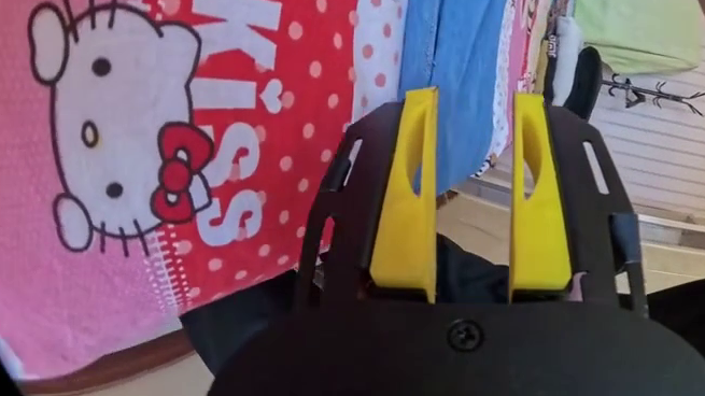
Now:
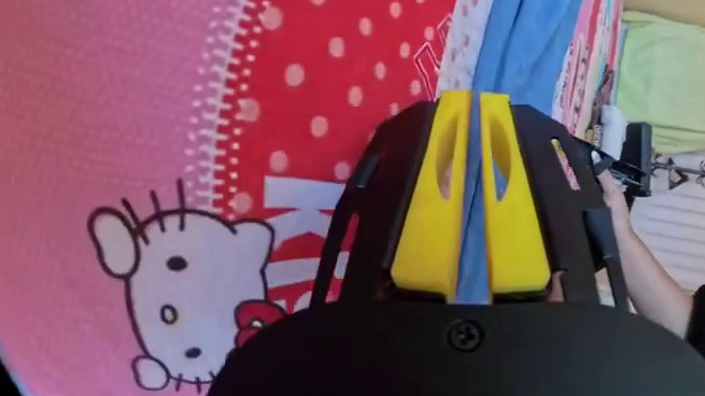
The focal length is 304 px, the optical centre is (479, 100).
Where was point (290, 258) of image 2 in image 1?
[216, 77]
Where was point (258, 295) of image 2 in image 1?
[183, 116]
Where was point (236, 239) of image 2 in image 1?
[162, 43]
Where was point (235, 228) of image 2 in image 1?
[161, 30]
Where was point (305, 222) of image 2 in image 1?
[232, 36]
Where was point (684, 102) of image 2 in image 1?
[640, 25]
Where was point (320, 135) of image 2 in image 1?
out of view
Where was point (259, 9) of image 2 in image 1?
out of view
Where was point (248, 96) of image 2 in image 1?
out of view
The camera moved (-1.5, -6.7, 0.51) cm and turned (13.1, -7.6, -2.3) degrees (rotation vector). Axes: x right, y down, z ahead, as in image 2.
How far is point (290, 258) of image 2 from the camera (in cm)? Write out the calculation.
Match in image 1: (216, 77)
Lens distortion: too large to triangulate
Estimated depth ≈ 12.2 cm
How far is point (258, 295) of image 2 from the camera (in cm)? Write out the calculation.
Match in image 1: (183, 116)
Lens distortion: too large to triangulate
Estimated depth ≈ 10.5 cm
